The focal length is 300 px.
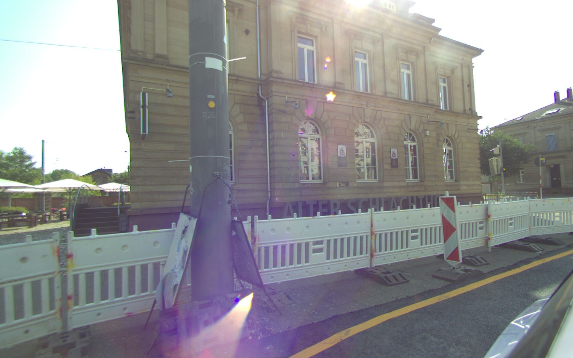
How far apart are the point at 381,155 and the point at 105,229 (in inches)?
486

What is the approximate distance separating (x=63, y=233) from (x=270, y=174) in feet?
25.7

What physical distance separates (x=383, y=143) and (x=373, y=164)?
1.18 meters

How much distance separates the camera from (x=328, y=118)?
13.5m

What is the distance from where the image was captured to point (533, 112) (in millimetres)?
41446

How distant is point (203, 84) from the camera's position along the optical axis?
3.23m

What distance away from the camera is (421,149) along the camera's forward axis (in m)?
16.6

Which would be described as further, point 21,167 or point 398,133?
point 21,167

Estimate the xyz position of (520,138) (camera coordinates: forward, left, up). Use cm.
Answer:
(3774, -3026, 458)

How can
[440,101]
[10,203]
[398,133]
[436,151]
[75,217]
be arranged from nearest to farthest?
[75,217]
[398,133]
[436,151]
[440,101]
[10,203]

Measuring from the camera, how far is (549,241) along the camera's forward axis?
7.21m

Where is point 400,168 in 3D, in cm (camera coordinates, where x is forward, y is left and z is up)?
(1547, -613, 37)

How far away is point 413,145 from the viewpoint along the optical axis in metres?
16.8

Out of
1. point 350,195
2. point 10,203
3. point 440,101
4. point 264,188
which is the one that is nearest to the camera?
point 264,188

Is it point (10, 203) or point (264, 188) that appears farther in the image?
point (10, 203)

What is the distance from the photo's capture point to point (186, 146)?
1103 cm

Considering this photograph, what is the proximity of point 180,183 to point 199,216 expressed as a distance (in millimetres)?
1352

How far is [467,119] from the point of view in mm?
19323

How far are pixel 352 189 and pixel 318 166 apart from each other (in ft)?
6.21

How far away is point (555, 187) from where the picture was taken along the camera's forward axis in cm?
3851

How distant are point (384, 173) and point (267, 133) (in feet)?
21.3

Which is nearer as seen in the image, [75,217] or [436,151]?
[75,217]

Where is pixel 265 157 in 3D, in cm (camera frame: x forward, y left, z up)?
(1250, 73, 75)
